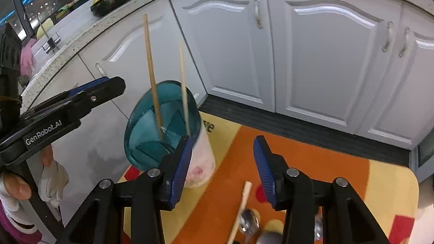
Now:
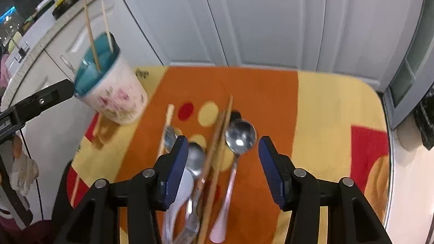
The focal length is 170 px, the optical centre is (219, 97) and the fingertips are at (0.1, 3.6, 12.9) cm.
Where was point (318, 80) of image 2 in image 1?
[383, 171]
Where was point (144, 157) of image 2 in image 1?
[212, 234]
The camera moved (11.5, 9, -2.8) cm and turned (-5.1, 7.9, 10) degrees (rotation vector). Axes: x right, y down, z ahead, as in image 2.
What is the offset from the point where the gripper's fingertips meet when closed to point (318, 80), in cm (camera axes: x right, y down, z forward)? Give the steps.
In image 1: (383, 171)
Lens distortion: too large to triangulate
Depth ~ 23.7 cm
Right of the camera ~ 15.7 cm
Down from the camera ~ -2.7 cm
From the fingertips = (right, down, depth) - fingertips = (15.7, -2.7, 23.7) - (0.1, 3.6, 12.9) = (15.6, -6.3, 10.8) cm
Between the fingers? no
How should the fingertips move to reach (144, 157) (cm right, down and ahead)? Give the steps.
In image 1: (212, 234)
Lens distortion: too large to triangulate
Depth ~ 23.9 cm
Right of the camera ~ -12.0 cm
Down from the camera ~ 9.5 cm
From the fingertips = (right, down, depth) - fingertips = (-12.0, 9.5, 23.9) - (0.1, 3.6, 12.9) = (-12.1, 5.9, 11.0) cm
Between the fingers? no
